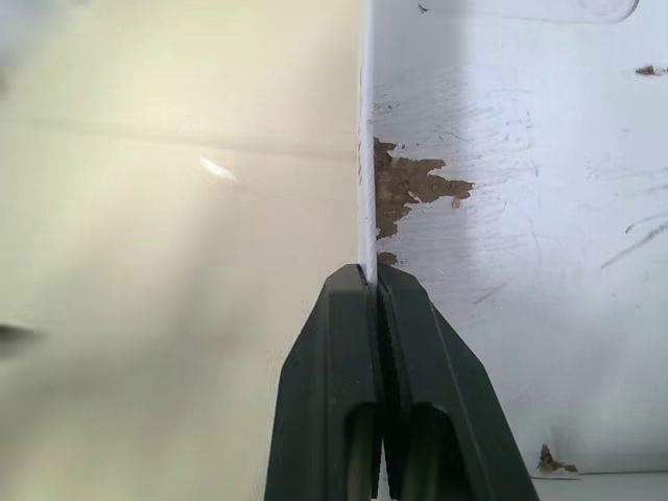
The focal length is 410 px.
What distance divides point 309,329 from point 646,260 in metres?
0.121

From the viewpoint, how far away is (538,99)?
6.23 inches

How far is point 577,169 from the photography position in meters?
0.147

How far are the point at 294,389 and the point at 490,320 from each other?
7.9 cm

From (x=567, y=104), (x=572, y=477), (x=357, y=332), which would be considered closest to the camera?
(x=357, y=332)

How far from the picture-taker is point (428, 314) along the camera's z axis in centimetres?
7.2

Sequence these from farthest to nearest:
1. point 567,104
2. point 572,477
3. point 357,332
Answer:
point 567,104
point 572,477
point 357,332

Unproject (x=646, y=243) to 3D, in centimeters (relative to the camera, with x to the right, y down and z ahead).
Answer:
(10.4, -0.2, 13.3)

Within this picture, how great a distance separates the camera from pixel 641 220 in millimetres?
136

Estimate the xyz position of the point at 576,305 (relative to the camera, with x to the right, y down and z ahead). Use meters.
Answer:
(0.076, 0.017, 0.124)

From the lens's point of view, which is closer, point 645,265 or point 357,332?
point 357,332

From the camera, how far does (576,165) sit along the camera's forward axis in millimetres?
148

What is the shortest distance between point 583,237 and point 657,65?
0.294 feet

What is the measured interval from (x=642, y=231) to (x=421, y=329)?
0.368ft

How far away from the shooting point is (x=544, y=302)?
0.123 m

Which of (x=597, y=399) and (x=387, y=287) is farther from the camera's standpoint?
(x=597, y=399)

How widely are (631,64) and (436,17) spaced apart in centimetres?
8.1

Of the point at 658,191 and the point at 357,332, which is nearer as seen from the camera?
the point at 357,332

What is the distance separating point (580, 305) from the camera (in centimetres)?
12.4

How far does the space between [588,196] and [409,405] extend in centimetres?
12.1

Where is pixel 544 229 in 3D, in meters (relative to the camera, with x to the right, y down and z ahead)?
(0.073, -0.007, 0.138)

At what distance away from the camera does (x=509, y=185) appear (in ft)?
0.477

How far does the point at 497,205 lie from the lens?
14.3 cm
